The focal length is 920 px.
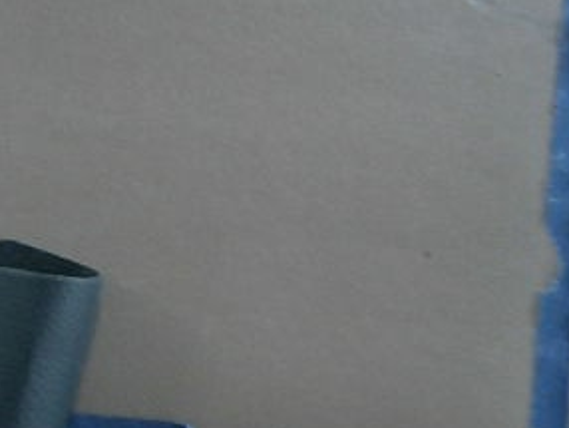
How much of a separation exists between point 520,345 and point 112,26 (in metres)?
0.133

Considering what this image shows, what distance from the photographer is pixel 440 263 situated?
0.769 feet

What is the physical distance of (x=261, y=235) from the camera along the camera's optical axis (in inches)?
9.30

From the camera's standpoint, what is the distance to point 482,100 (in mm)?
237

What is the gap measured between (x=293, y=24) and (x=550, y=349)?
0.106 metres

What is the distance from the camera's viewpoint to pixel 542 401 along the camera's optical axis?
231 mm

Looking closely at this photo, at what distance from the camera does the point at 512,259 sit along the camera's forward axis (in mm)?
234

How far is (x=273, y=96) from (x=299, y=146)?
1.5 cm

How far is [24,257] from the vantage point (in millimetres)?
236

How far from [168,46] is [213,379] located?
0.285ft

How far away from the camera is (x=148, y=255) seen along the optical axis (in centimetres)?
23.7

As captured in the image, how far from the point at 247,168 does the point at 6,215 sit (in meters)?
0.064

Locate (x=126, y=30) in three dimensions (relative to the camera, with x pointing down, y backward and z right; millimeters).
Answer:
(-48, -241, -41)

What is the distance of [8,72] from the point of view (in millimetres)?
241

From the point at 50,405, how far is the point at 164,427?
0.031 metres

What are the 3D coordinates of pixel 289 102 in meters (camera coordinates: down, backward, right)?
(-0.029, -0.238, 0.001)

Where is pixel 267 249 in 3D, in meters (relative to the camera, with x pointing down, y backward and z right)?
(0.009, -0.236, -0.004)

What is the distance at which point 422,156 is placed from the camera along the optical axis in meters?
0.237
